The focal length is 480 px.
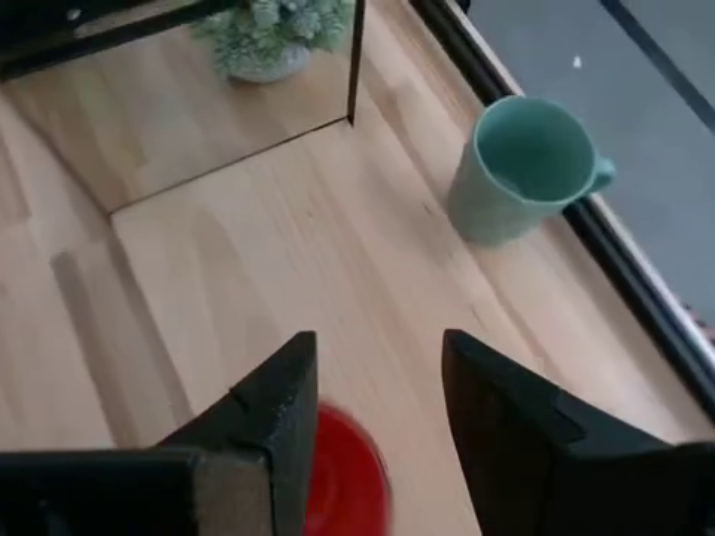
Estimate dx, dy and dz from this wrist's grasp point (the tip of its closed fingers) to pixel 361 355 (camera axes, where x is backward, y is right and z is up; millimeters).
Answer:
(-222, -4, -41)

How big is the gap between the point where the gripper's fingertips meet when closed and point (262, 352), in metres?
0.228

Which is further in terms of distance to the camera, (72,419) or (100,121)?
(100,121)

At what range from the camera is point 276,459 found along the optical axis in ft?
0.203

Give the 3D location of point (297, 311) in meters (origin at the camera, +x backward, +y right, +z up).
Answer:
(-0.336, -0.042, -0.030)

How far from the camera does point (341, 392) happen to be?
12.65 inches

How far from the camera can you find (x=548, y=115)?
35.5 centimetres

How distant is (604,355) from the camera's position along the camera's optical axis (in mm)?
398

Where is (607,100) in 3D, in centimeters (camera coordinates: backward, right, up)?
(-165.0, 83.5, 56.2)

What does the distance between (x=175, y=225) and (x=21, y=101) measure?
21.4 cm

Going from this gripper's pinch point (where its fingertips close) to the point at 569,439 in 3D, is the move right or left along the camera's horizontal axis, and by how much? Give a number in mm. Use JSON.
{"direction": "right", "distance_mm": 21}

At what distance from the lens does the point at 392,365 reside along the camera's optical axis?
0.332m

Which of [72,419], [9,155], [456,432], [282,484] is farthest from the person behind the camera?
[9,155]

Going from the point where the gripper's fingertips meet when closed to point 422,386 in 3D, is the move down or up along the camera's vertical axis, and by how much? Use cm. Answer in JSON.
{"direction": "down", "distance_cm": 6.1}

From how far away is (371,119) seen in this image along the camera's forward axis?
448 mm

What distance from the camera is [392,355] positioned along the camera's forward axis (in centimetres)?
33.4

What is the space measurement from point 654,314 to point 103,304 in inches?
17.33

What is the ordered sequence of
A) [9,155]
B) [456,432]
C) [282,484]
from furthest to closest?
[9,155], [456,432], [282,484]

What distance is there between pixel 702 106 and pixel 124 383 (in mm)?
2009

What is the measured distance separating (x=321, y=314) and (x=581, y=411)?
273mm

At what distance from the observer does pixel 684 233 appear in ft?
4.922

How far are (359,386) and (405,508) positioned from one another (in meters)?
0.080

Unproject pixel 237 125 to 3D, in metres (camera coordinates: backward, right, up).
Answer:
(-0.429, -0.108, 0.127)

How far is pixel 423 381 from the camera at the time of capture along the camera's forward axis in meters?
0.330

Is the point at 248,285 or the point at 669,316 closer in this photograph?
the point at 248,285

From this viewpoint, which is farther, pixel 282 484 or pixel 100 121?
pixel 100 121

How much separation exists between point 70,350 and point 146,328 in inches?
2.22
